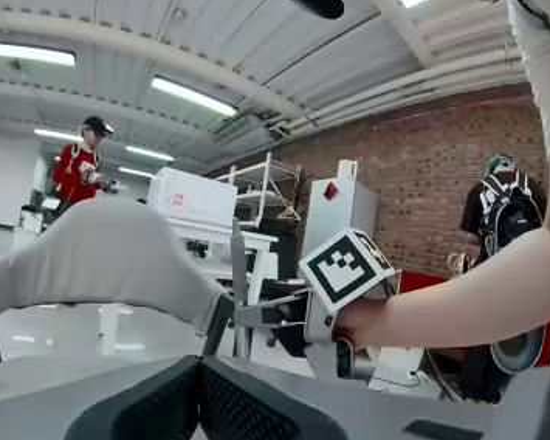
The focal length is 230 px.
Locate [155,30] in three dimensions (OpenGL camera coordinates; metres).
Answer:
(-1.154, 2.210, -2.006)

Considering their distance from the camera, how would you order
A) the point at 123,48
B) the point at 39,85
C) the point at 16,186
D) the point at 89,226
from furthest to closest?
1. the point at 16,186
2. the point at 39,85
3. the point at 123,48
4. the point at 89,226

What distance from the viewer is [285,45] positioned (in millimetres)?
2411

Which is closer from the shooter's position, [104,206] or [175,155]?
[104,206]

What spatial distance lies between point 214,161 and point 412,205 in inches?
167.36

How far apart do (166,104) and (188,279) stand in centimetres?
421.7

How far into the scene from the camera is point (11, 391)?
14.8 centimetres

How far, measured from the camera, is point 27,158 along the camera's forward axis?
305.9cm

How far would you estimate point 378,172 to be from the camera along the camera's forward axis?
9.113 feet

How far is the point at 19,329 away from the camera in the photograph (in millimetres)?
719

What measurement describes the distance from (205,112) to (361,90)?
2.601 metres

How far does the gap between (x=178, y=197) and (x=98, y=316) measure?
1.214m

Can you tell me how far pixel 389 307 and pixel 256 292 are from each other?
1.024 metres

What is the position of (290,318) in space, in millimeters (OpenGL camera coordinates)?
(23, -116, -270)

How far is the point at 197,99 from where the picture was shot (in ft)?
9.390

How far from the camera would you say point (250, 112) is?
3859mm

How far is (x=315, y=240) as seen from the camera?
8.221ft

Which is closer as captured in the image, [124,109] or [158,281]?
[158,281]

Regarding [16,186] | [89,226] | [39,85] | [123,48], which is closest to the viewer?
[89,226]

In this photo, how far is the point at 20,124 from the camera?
2882mm

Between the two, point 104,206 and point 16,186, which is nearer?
point 104,206

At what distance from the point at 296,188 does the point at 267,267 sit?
5.920ft

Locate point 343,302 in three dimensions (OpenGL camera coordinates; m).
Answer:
(0.069, -0.079, -0.228)
